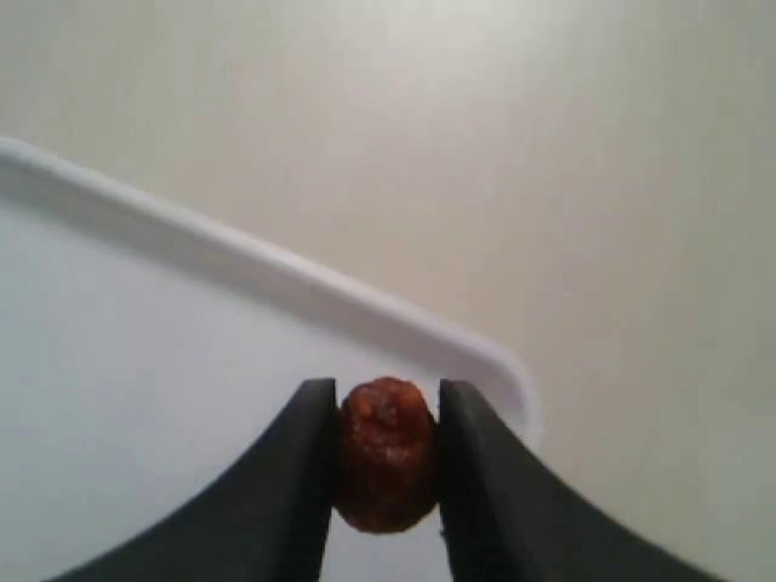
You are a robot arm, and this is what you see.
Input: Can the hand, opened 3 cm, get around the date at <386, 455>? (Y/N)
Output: Y
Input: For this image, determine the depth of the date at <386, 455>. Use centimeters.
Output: 10.3 cm
